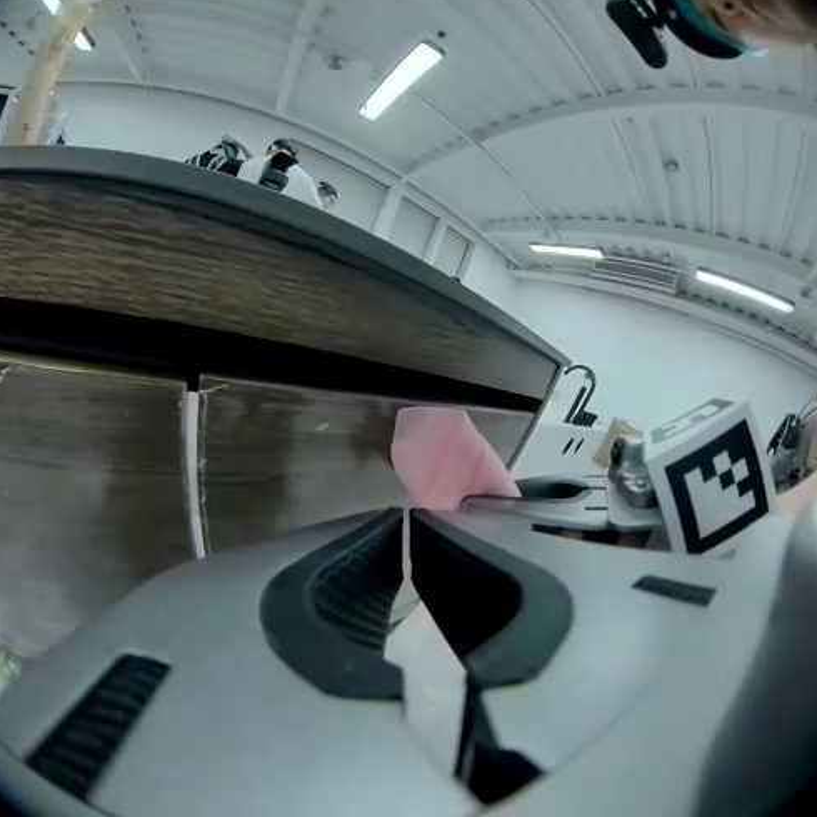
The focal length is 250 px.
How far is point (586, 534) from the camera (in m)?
0.106
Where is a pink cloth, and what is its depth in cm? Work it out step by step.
Pixel: (442, 461)
Edge pixels: (394, 467), (490, 445)
Span in pixels = √((490 − 394)² + (467 − 445)²) = 98 px
Physical span ≈ 7.6 cm
Depth = focal length × physical span / span in pixels = 250 × 7.6 / 98 = 19.4 cm
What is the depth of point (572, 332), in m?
3.942
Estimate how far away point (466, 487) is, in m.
0.183
